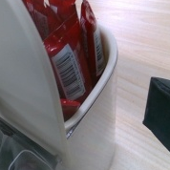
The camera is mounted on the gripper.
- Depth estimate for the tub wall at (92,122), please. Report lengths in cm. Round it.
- 11 centimeters
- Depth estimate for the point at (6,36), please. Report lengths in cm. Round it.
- 6 centimeters
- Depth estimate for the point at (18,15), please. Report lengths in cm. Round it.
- 5 centimeters
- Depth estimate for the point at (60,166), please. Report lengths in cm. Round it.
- 10 centimeters
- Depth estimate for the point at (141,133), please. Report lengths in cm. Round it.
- 23 centimeters
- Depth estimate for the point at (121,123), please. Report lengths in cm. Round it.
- 24 centimeters
